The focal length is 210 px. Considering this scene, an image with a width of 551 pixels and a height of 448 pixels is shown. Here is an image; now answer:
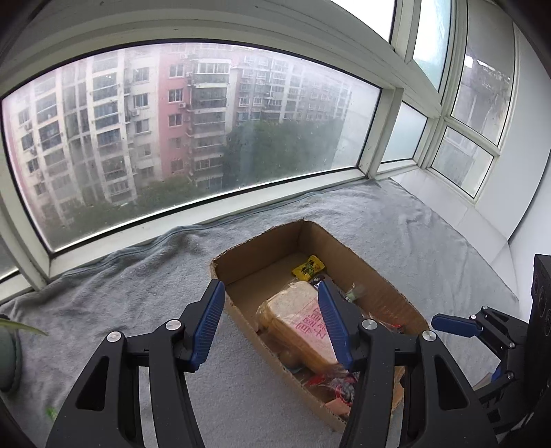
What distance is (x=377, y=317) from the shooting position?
25.4 centimetres

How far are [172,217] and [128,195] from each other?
87mm

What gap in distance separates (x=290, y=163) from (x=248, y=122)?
15.6 cm

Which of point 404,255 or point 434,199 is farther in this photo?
point 434,199

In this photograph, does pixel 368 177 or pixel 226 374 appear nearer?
pixel 226 374

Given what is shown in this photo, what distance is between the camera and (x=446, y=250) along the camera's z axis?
16.28 inches

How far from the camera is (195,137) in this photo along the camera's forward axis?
0.957 ft

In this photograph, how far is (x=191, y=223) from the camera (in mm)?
338

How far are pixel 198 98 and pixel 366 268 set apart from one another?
13.24 inches

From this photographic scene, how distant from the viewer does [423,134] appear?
2.856 feet

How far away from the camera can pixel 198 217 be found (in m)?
0.350

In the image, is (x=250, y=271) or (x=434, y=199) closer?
(x=250, y=271)

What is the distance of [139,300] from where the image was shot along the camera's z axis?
9.06 inches

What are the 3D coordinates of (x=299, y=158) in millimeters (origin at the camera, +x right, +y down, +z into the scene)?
(62, -160, 461)

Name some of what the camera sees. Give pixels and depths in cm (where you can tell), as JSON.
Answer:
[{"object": "bread pack", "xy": [296, 321], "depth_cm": 19.3}, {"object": "cardboard box", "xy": [344, 248], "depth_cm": 28.0}, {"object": "green leaf", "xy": [21, 327]}]

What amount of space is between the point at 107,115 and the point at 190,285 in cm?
26.1

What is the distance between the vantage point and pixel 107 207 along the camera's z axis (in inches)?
10.18

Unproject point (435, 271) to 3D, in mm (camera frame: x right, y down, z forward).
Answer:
(355, 91, 352)
